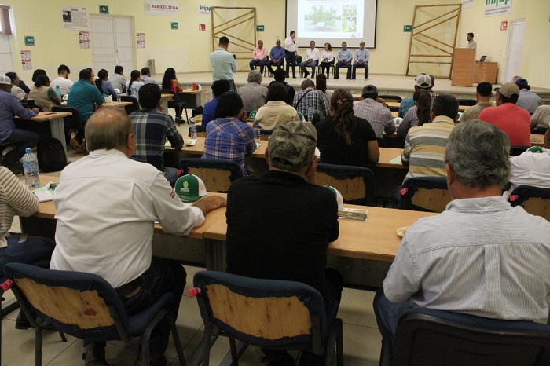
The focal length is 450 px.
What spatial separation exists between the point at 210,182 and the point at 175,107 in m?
6.34

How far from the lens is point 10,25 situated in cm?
927

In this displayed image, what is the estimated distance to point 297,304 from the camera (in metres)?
1.46

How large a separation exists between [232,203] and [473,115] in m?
3.26

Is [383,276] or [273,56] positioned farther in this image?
[273,56]

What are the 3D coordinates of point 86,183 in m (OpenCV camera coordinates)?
(-0.75, 0.00, 1.76)

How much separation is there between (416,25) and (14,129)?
12.0 m

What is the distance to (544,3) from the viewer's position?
8.95 metres

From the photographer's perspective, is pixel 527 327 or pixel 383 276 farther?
pixel 383 276

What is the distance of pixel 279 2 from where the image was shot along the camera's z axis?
47.4 feet

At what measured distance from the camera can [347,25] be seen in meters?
13.9

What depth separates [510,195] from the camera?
255 cm

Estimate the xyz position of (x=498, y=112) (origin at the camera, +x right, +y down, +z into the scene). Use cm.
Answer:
(191, -60, 380)

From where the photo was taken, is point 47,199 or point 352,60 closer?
point 47,199

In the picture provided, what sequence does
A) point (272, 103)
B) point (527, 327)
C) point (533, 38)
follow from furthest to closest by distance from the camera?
point (533, 38)
point (272, 103)
point (527, 327)

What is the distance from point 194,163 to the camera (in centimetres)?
307

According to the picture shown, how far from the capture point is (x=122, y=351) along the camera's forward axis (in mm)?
2262

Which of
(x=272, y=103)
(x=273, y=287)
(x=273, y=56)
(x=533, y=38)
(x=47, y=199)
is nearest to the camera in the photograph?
(x=273, y=287)

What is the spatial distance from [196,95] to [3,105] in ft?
15.8

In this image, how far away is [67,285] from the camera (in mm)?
1543

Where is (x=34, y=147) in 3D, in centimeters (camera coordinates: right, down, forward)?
(-313, -47, 580)

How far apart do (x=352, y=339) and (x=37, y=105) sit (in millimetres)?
5989

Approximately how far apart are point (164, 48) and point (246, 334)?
13.1 meters
